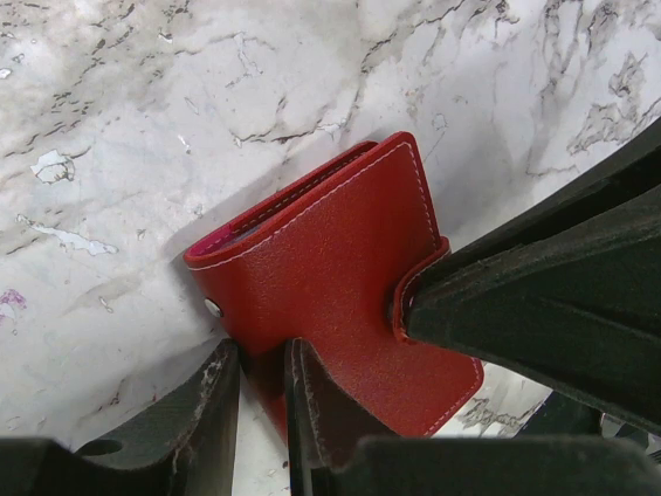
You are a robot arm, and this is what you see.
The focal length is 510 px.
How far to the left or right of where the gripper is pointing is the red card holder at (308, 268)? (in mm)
12 mm to the right

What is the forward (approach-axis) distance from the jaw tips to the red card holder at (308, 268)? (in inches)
0.5 in

